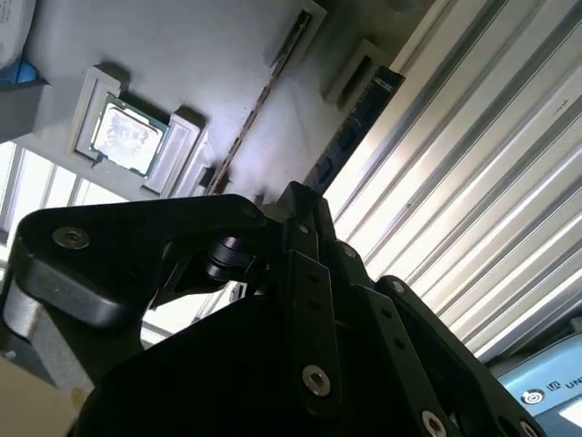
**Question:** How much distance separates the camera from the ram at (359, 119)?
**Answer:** 14.0 cm

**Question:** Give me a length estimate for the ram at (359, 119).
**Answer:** 5.5 cm

